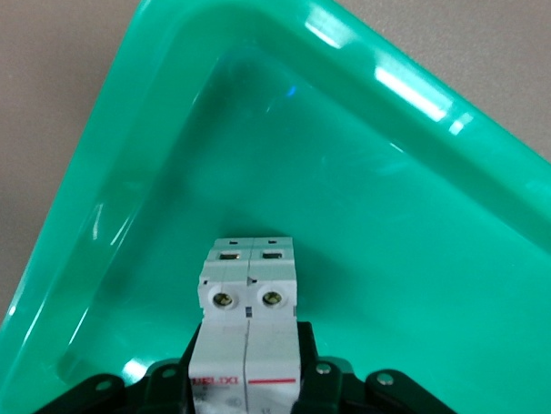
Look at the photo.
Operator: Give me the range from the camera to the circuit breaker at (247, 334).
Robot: 123 millimeters
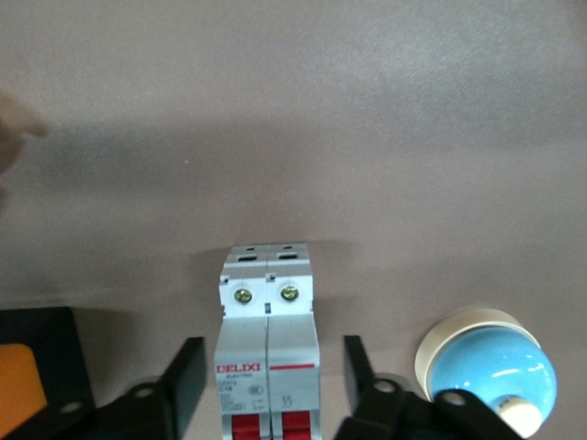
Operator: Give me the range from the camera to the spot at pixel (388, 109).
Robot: 160 millimeters
